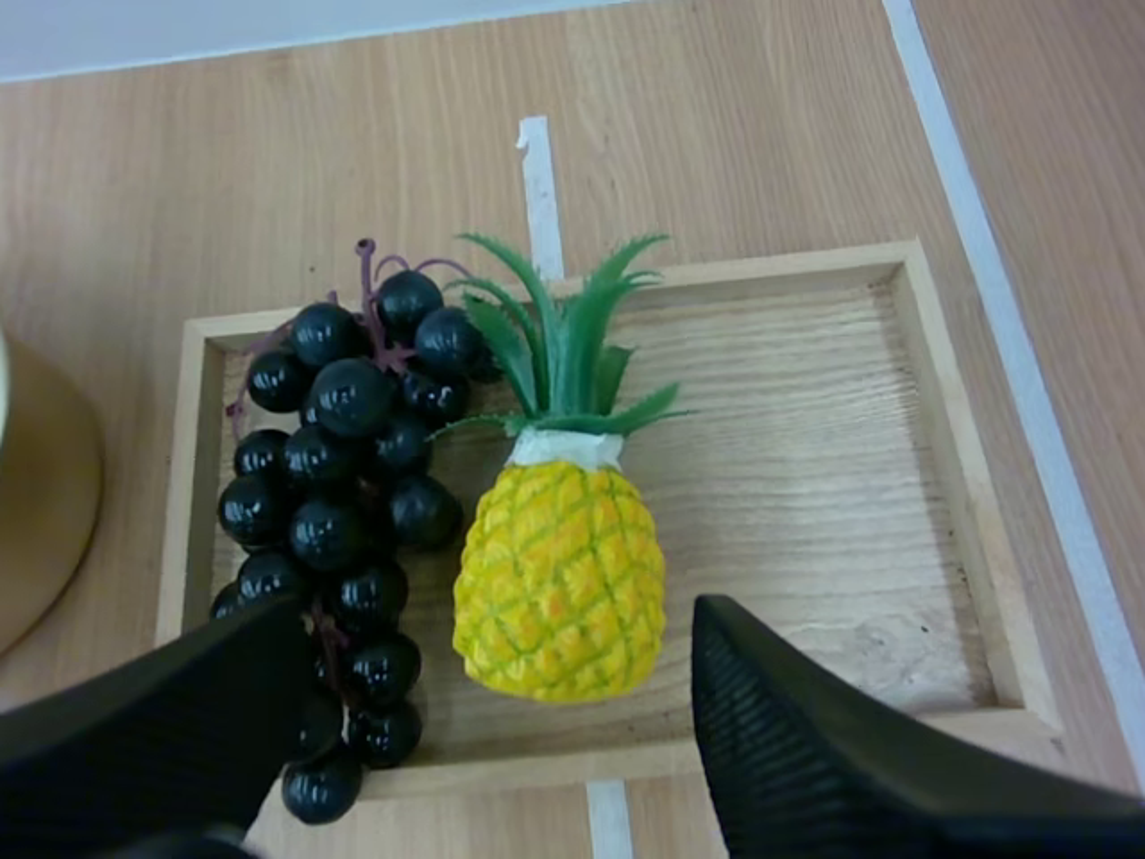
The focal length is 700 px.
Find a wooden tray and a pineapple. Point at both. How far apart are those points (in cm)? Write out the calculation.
Wooden tray: pixel (825, 493), depth ≈ 22.9 cm
Pineapple: pixel (559, 591), depth ≈ 16.7 cm
Gap in the image plane ≈ 8.8 cm
Depth gap = 22.9 - 16.7 = 6.2 cm
Total distance = √(gap in the image plane² + depth gap²) = √(8.8² + 6.2²) = 10.8 cm
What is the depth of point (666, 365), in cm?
24.6
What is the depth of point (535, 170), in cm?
28.4
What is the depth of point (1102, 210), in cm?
26.2
